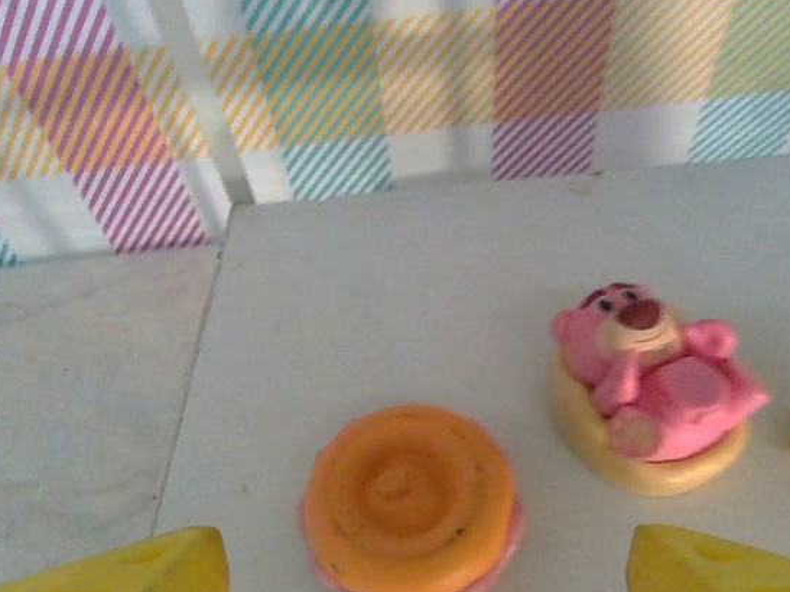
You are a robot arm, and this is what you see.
> In a horizontally flipped copy of this image, which side of the cupcake located at (647, 393) would the disc located at (409, 508) be on, right or left?
right
> If the disc located at (409, 508) is pushed straight away from the cupcake located at (647, 393), which way does the disc located at (409, 508) slide in the image, right or left?
left
